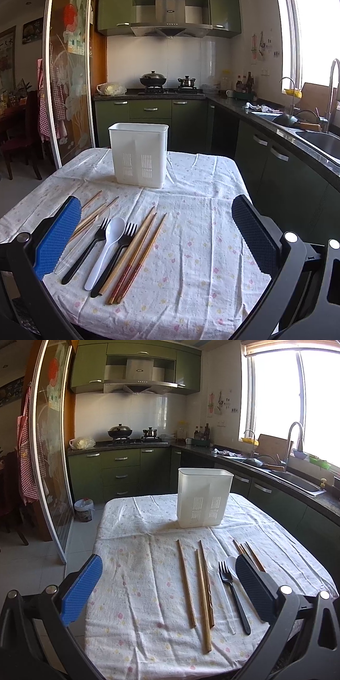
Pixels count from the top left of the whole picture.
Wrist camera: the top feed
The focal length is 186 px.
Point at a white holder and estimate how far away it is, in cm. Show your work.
Location: (139, 153)
Edge pixels: (136, 185), (138, 123)
Apparent size = sqrt((138 - 136)**2 + (185 - 123)**2) = 62 px
Physical size ~ 16.6 cm
Distance = focal length * physical size / apparent size = 186 * 16.6 / 62 = 49.8 cm
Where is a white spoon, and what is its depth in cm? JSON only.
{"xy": [107, 245], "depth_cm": 29.6}
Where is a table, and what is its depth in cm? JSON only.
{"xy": [200, 249], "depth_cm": 29.1}
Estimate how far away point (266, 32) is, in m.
1.331
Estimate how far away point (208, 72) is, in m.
2.332
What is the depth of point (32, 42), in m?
2.179
